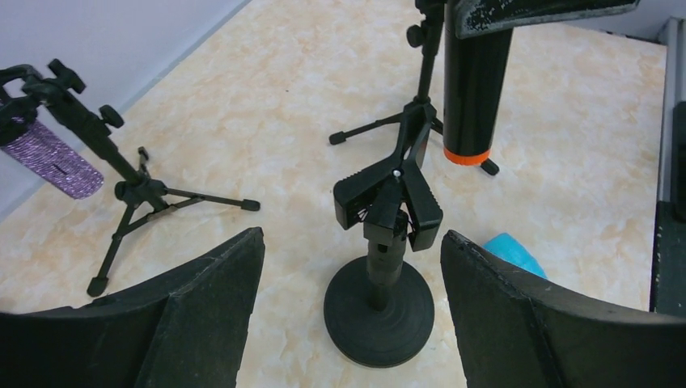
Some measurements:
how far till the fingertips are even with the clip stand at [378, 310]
Around 2.0 inches to go.
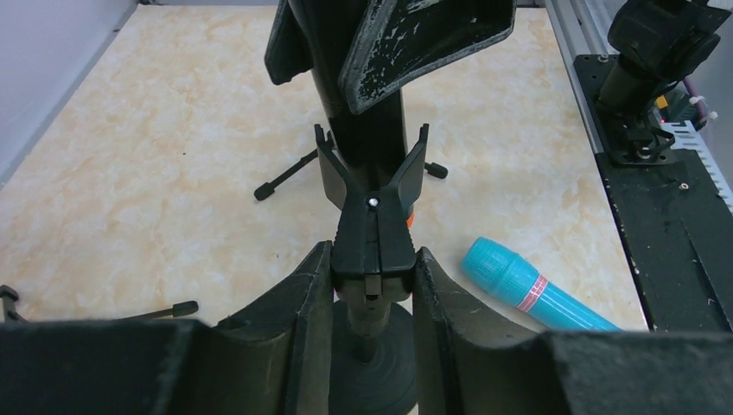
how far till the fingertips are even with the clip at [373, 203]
Around 0.6 inches to go.
